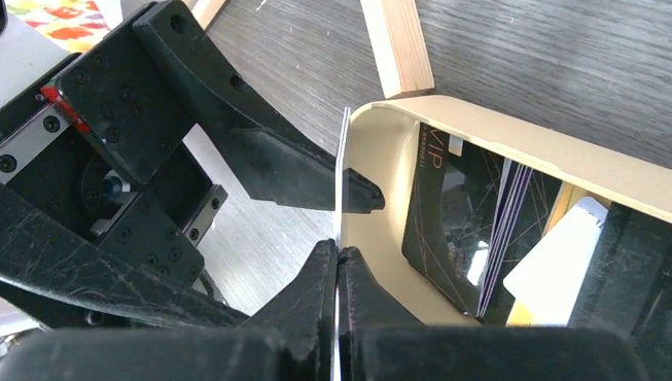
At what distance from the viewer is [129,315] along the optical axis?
136 mm

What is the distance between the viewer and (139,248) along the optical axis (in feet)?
0.581

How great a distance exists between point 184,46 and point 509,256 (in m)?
0.155

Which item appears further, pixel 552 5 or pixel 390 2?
pixel 390 2

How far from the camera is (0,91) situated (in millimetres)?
154

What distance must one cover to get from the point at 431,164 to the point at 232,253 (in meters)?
0.352

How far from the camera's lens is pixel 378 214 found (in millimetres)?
240

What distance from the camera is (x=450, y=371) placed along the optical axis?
3.2 cm

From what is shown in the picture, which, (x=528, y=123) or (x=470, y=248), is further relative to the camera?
(x=470, y=248)

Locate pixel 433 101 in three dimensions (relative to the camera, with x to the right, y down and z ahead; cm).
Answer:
(4.1, -3.7, 18.7)

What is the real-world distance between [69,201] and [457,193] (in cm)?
15.3

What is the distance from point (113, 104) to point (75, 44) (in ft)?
1.459

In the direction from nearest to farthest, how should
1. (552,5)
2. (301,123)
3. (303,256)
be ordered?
(552,5) < (301,123) < (303,256)

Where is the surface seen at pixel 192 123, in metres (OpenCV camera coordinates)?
(-0.062, -0.029, 0.196)

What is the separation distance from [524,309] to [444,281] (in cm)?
4.4

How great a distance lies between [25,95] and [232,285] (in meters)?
0.409

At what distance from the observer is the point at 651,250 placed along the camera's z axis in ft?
0.442

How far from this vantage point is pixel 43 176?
15.4cm

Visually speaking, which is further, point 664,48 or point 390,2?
point 390,2

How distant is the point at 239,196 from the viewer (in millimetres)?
450

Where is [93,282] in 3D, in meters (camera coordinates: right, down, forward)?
(-0.073, 0.028, 0.134)

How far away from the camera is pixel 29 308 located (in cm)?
13.7

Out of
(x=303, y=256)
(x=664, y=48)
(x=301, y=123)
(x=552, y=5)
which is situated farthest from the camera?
(x=303, y=256)
